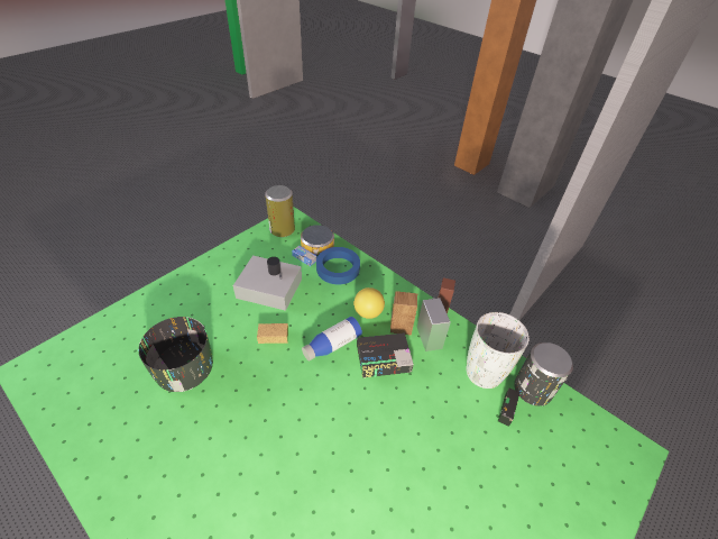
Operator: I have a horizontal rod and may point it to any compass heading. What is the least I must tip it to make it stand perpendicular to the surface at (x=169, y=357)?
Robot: 90°
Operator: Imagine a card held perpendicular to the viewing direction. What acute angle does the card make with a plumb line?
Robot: 45°
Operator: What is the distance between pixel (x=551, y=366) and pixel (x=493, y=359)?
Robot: 0.101 meters
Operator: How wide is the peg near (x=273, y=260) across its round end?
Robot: 0.029 meters
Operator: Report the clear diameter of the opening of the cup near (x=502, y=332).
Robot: 0.089 meters
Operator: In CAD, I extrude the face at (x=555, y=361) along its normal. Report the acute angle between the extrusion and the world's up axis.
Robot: 0°
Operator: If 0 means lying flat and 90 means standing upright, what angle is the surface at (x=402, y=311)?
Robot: 90°
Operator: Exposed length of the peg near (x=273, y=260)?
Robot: 0.032 meters
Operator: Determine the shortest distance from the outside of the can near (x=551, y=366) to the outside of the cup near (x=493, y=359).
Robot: 0.013 meters
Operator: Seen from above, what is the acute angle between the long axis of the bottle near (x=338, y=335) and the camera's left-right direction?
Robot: 37°
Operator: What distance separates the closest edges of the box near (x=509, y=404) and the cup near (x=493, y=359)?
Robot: 0.017 meters
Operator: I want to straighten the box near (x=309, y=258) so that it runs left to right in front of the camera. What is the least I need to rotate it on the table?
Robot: 38°
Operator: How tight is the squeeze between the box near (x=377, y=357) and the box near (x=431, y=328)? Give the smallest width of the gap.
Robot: 0.038 meters
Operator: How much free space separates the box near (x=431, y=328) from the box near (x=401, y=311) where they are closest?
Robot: 0.011 meters
